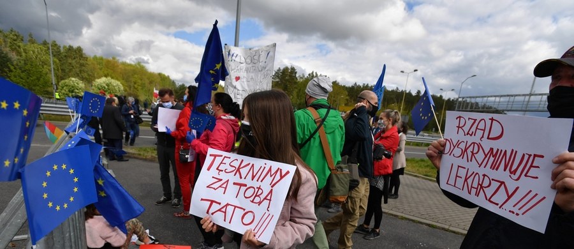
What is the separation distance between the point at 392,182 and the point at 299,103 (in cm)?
2888

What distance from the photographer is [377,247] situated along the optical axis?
371 cm

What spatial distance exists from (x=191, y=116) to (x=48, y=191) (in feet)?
8.25

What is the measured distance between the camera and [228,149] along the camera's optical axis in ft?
10.4

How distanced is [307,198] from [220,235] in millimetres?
2236

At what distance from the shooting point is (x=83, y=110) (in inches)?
93.8

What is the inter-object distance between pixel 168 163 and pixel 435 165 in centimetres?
407

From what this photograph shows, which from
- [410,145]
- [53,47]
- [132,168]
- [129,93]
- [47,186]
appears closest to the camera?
[47,186]

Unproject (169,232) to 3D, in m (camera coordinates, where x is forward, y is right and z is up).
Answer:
(3.58, -1.61, -1.48)

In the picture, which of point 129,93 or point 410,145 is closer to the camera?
point 410,145

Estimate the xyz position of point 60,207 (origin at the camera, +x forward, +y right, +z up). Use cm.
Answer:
(91, -79, -29)

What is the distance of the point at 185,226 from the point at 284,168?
9.87ft

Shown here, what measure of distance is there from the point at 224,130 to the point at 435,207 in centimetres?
502

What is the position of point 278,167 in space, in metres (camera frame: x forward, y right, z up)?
(1.45, -0.05, -0.24)

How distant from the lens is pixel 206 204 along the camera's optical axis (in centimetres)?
154

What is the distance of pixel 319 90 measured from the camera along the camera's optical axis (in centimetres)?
285

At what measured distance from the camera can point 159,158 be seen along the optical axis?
4383 millimetres

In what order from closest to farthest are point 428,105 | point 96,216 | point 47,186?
point 47,186, point 96,216, point 428,105

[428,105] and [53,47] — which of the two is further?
[53,47]

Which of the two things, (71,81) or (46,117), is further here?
(71,81)

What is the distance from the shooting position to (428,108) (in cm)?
300

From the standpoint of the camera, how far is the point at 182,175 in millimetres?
3955

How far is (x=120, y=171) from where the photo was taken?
6.11 meters
